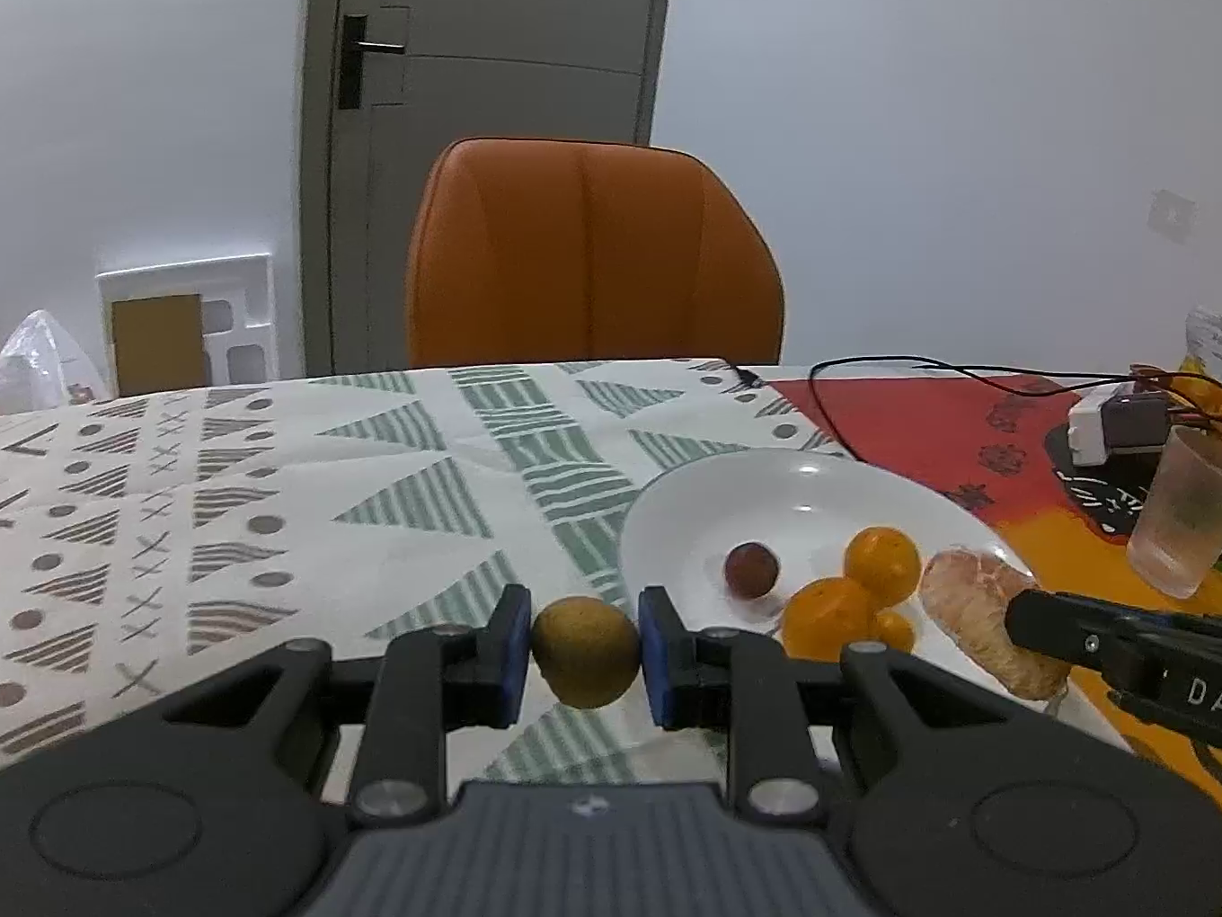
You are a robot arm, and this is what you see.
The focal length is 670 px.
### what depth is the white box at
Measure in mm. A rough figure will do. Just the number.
465

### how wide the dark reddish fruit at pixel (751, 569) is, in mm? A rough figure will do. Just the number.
26

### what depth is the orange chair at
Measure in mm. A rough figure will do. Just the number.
770

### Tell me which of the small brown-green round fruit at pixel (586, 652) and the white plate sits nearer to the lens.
small brown-green round fruit

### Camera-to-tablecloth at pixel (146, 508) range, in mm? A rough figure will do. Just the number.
297

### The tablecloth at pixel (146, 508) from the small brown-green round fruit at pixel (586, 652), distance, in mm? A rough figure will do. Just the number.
289

